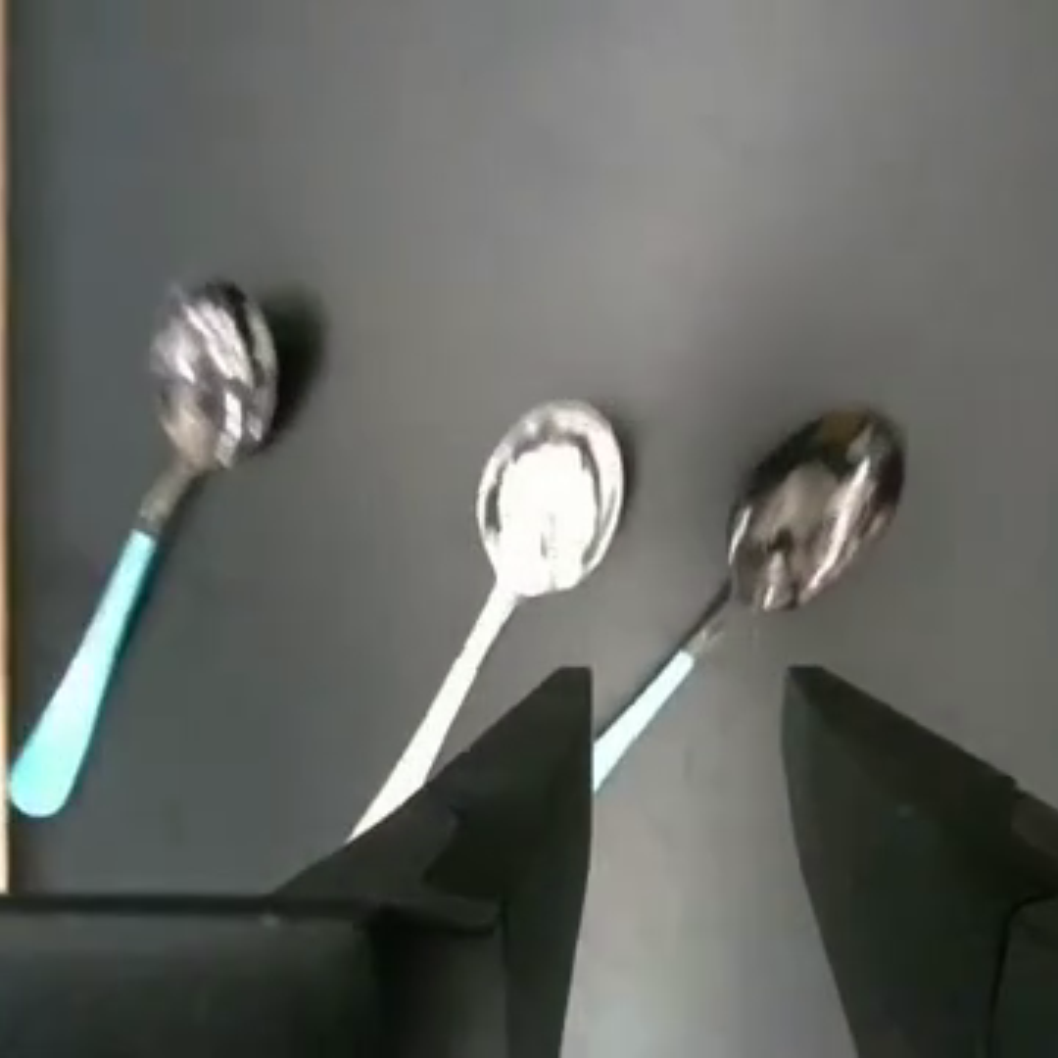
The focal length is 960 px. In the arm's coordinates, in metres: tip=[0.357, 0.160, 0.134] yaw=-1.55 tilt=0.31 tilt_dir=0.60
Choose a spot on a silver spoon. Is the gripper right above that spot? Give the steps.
Silver spoon: pixel (213, 348)
Going straight down, the gripper lands at: (729, 565)
Offset right in the image ≈ -0.133 m
Offset up in the image ≈ 0.055 m
Image right, in the arm's axes = (cos(yaw), sin(yaw)) = (cos(-1.55), sin(-1.55)) = (0.021, -1.000)
Image up, in the arm's axes = (-sin(yaw), cos(yaw)) = (1.000, 0.021)
Move = offset right × image right + offset up × image up = -0.133 × (0.021, -1.000) + 0.055 × (1.000, 0.021) = (0.052, 0.134) m
Goal = tip + move = (0.357, 0.160) + (0.052, 0.134) = (0.409, 0.294) m
Length of the move = √(0.052² + 0.134²) = 0.144 m
Lined up (within 0.02 m)? 0.144 ≥ 0.02, so no
